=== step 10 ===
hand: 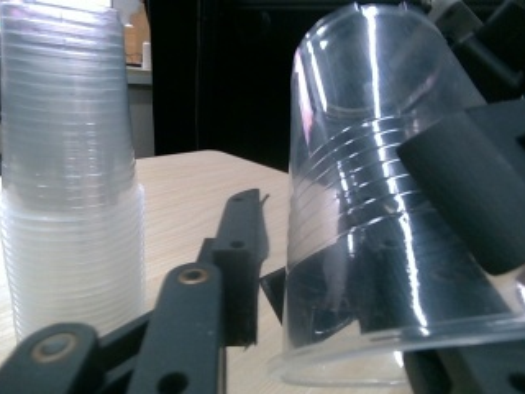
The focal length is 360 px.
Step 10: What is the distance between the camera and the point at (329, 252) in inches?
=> roughly 3.8 in
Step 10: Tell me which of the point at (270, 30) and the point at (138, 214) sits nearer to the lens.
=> the point at (138, 214)
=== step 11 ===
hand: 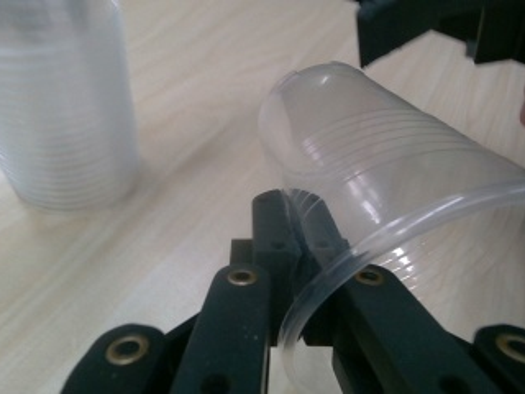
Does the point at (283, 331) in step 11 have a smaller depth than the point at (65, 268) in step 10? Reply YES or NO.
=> YES
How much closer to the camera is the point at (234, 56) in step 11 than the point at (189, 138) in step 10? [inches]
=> 49.2 in
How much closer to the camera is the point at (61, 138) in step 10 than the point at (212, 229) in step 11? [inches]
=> 1.5 in
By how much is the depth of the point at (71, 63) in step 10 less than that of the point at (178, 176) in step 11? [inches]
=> 2.5 in
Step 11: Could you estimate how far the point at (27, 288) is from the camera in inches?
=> roughly 6.2 in
